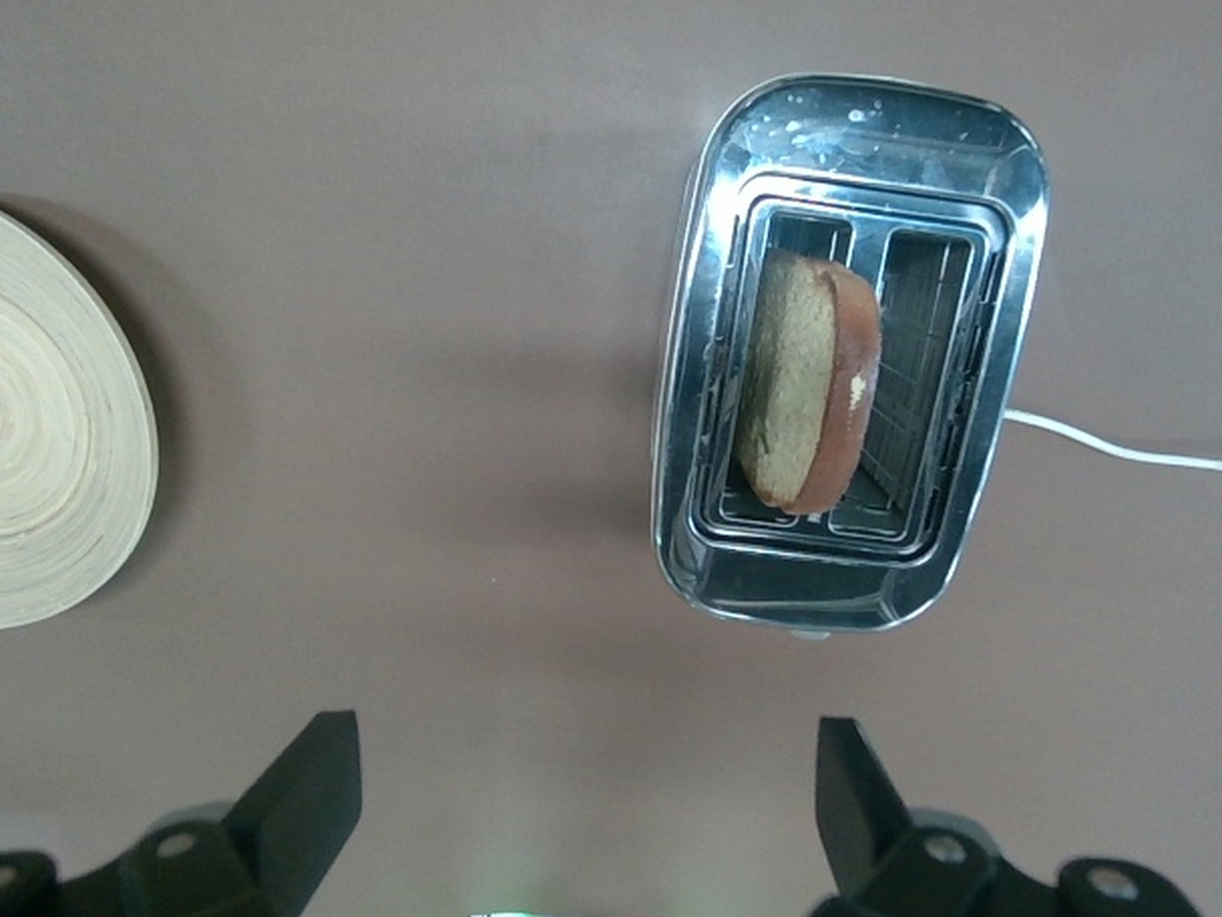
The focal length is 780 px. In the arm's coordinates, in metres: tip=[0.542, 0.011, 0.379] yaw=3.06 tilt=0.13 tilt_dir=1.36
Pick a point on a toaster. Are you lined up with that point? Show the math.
Toaster: pixel (913, 186)
Spot straight below the gripper: (636, 402)
Offset right in the picture ≈ 0.121 m
Offset up in the picture ≈ 0.124 m
Picture right, in the arm's axes = (cos(yaw), sin(yaw)) = (cos(3.06), sin(3.06)) = (-0.997, 0.082)
Picture up, in the arm's axes = (-sin(yaw), cos(yaw)) = (-0.082, -0.997)
Move = offset right * picture right + offset up * picture up = 0.121 * (-0.997, 0.082) + 0.124 * (-0.082, -0.997) = (-0.131, -0.114) m
Goal = tip + move = (0.542, 0.011) + (-0.131, -0.114) = (0.411, -0.103) m
Distance to move = sqrt((-0.131)^2 + (-0.114)^2) = 0.174 m
Lined up (within 0.02 m)? 0.174 >= 0.02, so no
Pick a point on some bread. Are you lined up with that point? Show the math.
Bread: pixel (815, 336)
Spot straight below the gripper: (636, 402)
Offset right in the picture ≈ 0.077 m
Offset up in the picture ≈ 0.065 m
Picture right, in the arm's axes = (cos(yaw), sin(yaw)) = (cos(3.06), sin(3.06)) = (-0.997, 0.082)
Picture up, in the arm's axes = (-sin(yaw), cos(yaw)) = (-0.082, -0.997)
Move = offset right * picture right + offset up * picture up = 0.077 * (-0.997, 0.082) + 0.065 * (-0.082, -0.997) = (-0.082, -0.058) m
Goal = tip + move = (0.542, 0.011) + (-0.082, -0.058) = (0.460, -0.047) m
Distance to move = sqrt((-0.082)^2 + (-0.058)^2) = 0.100 m
Lined up (within 0.02 m)? 0.100 >= 0.02, so no
